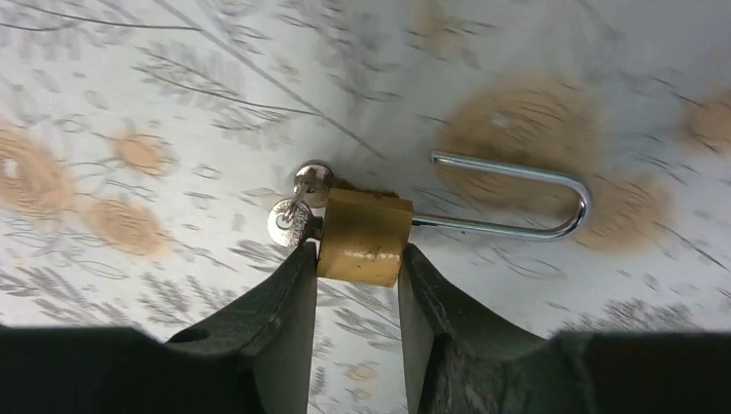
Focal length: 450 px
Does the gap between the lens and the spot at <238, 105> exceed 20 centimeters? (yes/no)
no
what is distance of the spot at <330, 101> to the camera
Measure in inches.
approx. 5.0 inches
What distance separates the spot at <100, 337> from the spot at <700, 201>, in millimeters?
approx. 157 millimeters
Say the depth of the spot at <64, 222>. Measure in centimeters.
approx. 17.0 centimeters
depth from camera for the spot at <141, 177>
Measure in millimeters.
approx. 152 millimeters
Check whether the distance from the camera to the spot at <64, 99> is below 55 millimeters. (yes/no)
no
